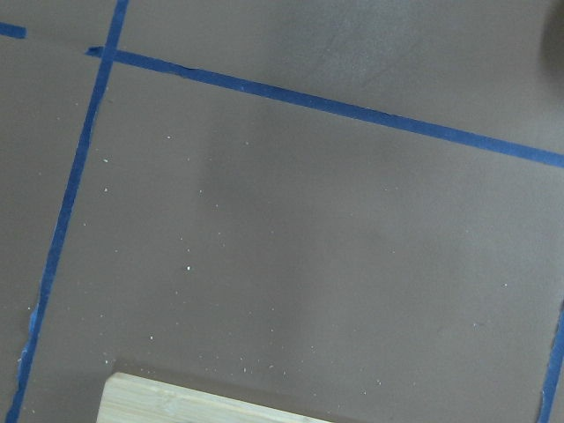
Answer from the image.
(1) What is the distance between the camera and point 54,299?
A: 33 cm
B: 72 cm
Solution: A
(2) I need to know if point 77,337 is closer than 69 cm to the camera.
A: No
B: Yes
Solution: B
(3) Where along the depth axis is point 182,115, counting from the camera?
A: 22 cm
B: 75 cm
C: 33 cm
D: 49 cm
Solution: C
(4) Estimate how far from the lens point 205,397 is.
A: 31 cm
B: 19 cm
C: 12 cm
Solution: A
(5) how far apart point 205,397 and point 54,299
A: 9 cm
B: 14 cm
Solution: B
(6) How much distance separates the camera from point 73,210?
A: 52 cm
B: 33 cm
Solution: B
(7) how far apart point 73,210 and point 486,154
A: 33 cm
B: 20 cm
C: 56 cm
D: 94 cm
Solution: A
